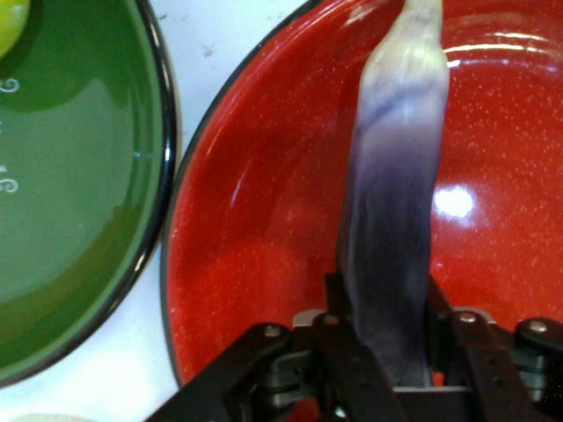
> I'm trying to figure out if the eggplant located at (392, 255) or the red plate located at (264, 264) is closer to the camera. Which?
the eggplant
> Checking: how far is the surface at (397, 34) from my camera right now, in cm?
roughly 16.2 cm
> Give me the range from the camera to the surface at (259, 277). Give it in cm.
roughly 23.1 cm
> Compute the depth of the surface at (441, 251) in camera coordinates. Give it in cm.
roughly 22.2 cm
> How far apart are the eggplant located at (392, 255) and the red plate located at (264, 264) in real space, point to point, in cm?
roughly 8.3 cm
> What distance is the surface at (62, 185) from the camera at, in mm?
roughly 241 mm
